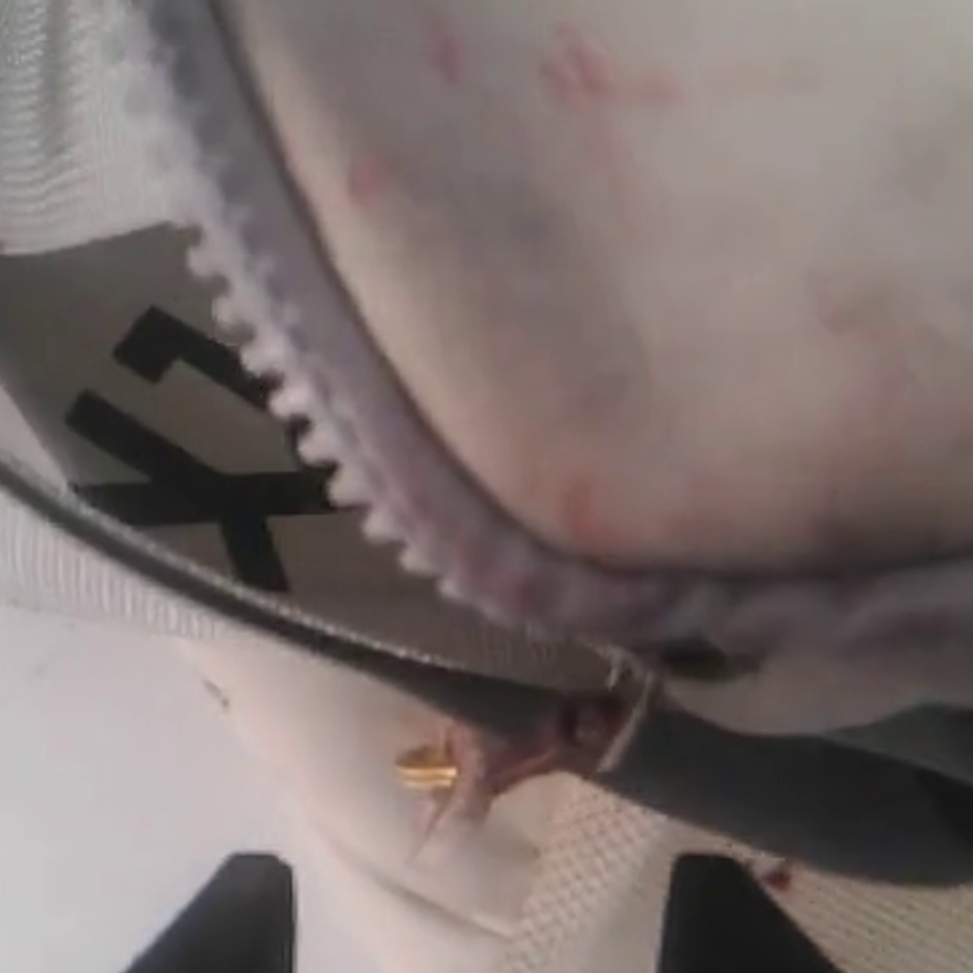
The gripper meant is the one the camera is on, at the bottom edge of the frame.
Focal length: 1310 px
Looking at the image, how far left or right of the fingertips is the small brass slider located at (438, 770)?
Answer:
Left by 0.6 cm.
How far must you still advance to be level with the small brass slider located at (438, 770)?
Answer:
Roughly 4.7 cm.
